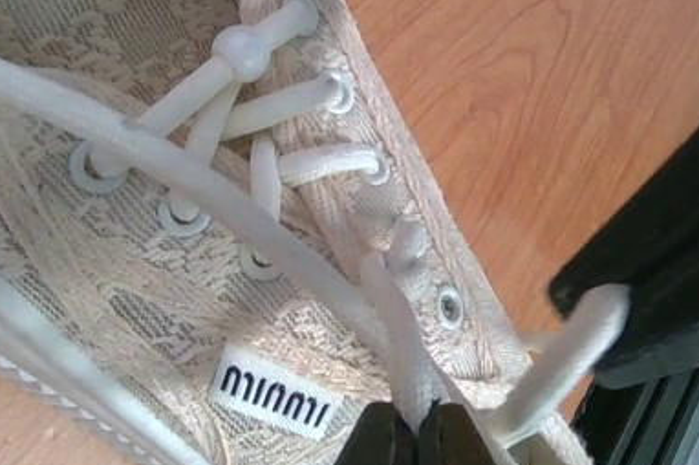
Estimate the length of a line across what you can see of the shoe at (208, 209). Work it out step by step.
Real size ~ 9.0 cm
Opposite edges: (2, 372), (377, 77)
Apparent size = sqrt((377 - 2)**2 + (372 - 77)**2) = 477 px
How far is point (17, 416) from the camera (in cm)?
15.1
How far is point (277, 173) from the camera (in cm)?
12.9
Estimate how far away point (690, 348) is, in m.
0.09
